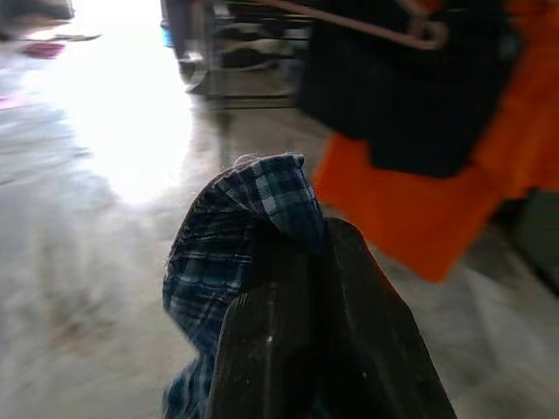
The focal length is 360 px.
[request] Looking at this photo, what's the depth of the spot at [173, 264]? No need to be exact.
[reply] 11 centimeters.
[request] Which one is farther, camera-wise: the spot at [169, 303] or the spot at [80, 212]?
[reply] The spot at [80, 212].
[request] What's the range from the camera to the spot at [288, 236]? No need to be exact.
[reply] 7 centimeters.
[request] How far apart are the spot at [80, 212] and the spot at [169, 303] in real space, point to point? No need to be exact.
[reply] 109 centimeters.
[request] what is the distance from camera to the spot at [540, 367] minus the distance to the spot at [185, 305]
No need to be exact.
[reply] 76 centimeters.
